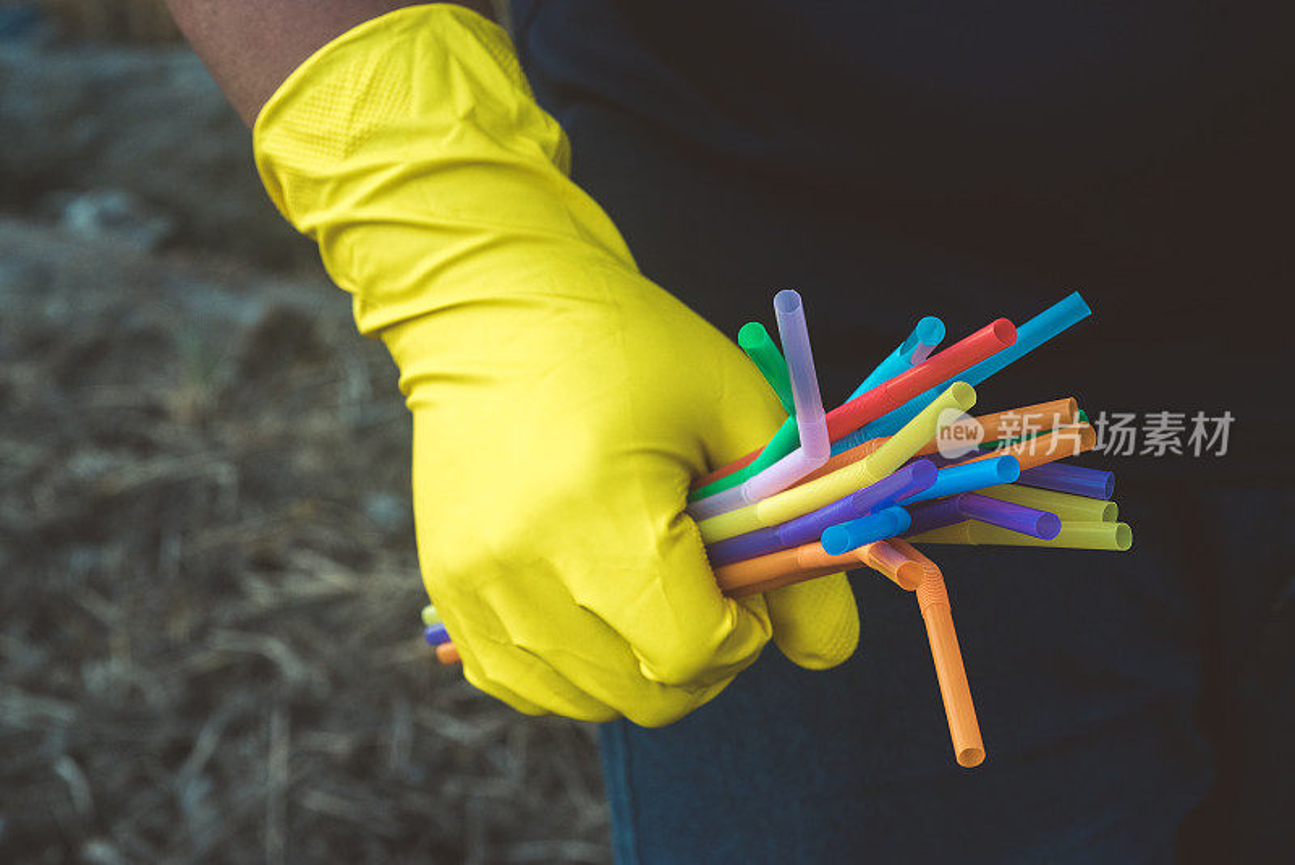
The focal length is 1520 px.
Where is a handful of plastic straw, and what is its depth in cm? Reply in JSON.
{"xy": [900, 480], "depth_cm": 33.0}
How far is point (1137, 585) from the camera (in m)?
0.45
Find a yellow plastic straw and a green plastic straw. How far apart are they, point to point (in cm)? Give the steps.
Yellow plastic straw: pixel (844, 477), depth ≈ 34.4 cm
Green plastic straw: pixel (758, 464), depth ≈ 37.4 cm
Difference in the image plane ≈ 1.7 cm
Depth difference = 37.4 - 34.4 = 3.0 cm
Straight-line distance = √(difference in the image plane² + depth difference²) = √(1.7² + 3.0²) = 3.4 cm
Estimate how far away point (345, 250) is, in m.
0.44
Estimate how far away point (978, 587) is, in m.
0.45
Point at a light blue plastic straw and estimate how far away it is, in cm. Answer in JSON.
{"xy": [981, 370], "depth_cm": 35.6}
